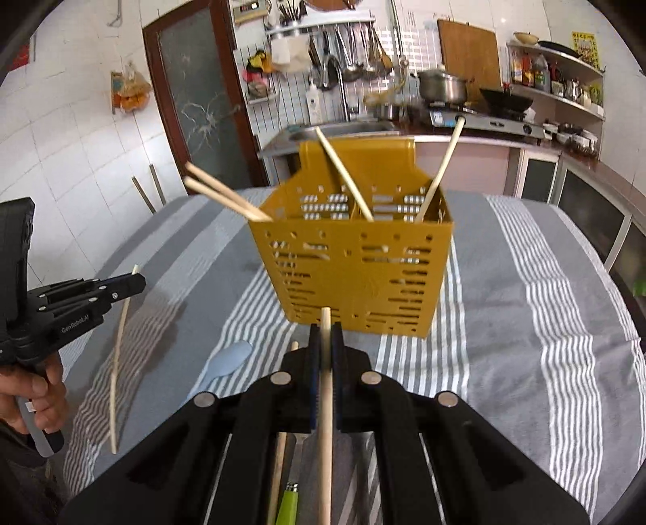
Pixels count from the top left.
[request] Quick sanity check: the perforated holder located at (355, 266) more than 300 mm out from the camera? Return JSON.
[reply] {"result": false}
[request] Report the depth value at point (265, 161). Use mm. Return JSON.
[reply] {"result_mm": 1474}
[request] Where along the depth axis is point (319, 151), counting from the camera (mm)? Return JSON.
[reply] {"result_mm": 206}
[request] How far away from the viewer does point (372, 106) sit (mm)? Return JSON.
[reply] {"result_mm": 1164}
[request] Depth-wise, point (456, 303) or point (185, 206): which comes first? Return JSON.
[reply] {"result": "point (456, 303)"}
